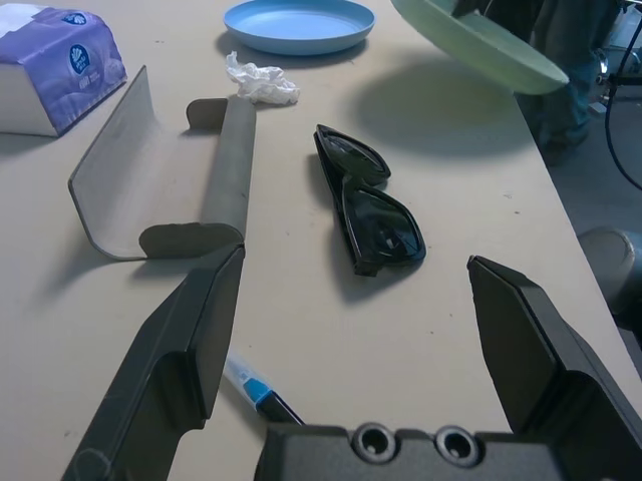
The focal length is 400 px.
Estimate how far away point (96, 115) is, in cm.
36.6
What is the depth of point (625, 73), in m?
1.99
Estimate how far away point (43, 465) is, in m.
0.16
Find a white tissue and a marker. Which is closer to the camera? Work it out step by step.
White tissue: pixel (262, 84), depth ≈ 37.7 cm
Marker: pixel (253, 386), depth ≈ 18.1 cm
Compare the depths: 18.1 < 37.7
Closer: marker
